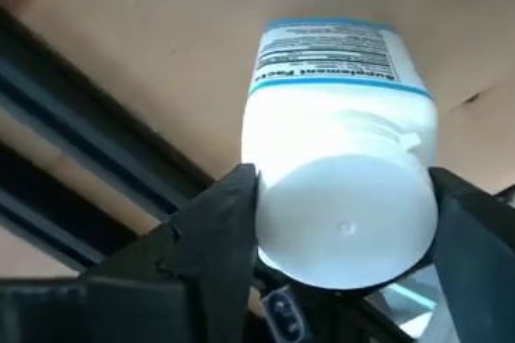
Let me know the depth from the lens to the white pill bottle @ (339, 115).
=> 100 millimeters
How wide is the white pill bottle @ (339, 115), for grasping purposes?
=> 46 millimeters
